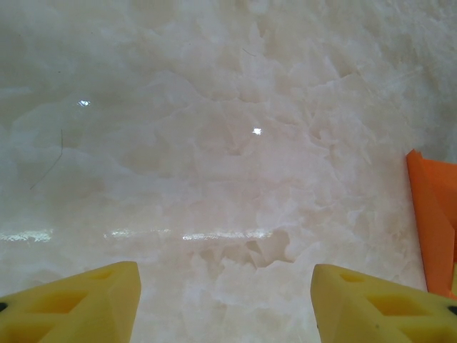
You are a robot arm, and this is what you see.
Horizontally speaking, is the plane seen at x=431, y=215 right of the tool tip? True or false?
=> True
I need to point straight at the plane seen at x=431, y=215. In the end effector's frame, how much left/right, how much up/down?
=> Right 20.7cm and down 8.8cm
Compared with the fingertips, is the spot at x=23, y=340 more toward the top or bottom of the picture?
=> Bottom
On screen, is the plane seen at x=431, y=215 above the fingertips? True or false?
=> True
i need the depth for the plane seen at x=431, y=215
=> 28.0cm
